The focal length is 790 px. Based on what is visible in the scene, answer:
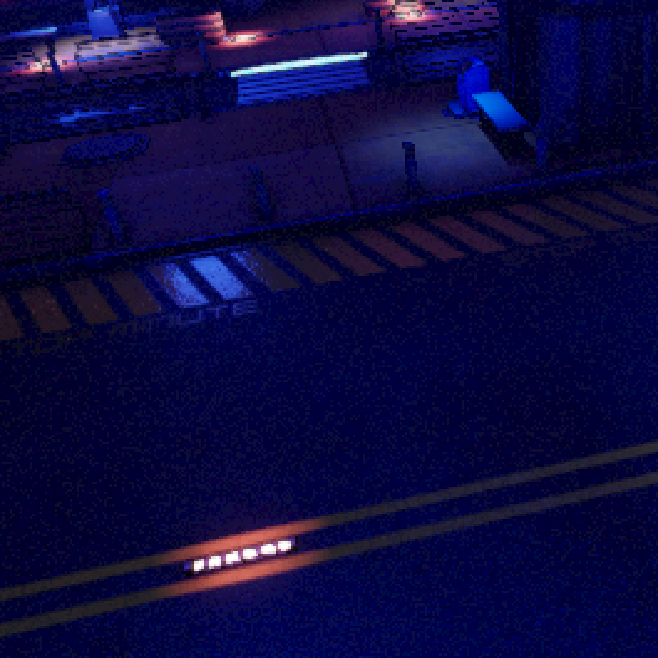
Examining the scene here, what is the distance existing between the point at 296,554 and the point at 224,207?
937cm

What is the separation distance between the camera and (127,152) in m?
20.0

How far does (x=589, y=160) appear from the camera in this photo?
625 inches

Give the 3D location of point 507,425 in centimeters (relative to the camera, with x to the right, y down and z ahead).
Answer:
(232, 123, 985)

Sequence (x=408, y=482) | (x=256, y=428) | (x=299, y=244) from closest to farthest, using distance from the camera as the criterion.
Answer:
(x=408, y=482) → (x=256, y=428) → (x=299, y=244)

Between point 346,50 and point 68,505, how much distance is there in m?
19.5

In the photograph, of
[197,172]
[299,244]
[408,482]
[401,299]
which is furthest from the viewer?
[197,172]

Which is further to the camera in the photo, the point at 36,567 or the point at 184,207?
the point at 184,207

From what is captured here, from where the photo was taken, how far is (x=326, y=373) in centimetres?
1151

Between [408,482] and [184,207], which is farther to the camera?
[184,207]

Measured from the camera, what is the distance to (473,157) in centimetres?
1689

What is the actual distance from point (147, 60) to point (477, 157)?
49.6 feet

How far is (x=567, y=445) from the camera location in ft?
30.7

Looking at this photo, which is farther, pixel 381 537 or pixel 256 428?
pixel 256 428

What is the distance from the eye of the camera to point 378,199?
1579 centimetres

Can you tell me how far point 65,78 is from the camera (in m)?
27.2

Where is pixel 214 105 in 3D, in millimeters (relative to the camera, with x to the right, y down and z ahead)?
(-2983, -6275, 23283)

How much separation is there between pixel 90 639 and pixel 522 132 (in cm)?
1250

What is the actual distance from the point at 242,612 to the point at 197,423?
3.32m

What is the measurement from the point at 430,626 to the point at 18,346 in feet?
28.6

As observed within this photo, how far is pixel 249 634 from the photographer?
8.07 m

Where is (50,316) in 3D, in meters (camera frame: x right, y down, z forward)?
(-4.47, -0.20, 14.30)

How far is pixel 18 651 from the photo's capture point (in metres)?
8.51
